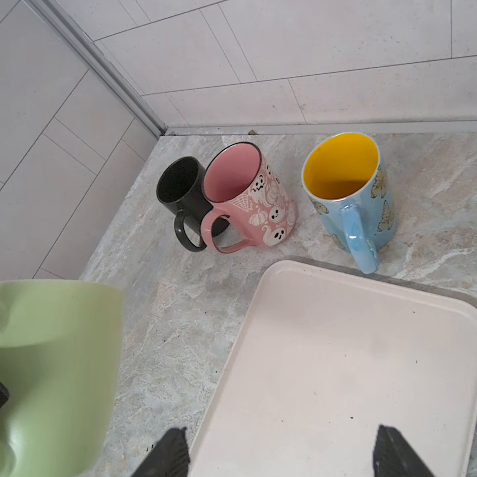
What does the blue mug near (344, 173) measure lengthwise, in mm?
132 mm
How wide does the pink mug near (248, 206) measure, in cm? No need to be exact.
11 cm
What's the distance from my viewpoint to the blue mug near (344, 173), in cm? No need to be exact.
39 cm
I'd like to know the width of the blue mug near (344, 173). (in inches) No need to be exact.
3 in
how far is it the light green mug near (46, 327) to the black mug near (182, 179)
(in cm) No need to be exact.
38 cm
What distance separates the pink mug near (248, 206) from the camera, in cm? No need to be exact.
41 cm
